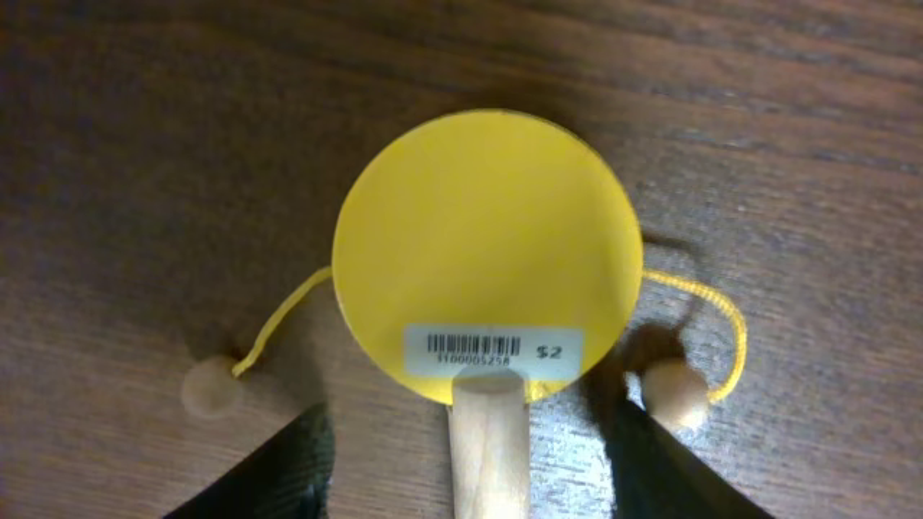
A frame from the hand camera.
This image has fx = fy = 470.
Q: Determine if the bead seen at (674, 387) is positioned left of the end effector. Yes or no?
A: no
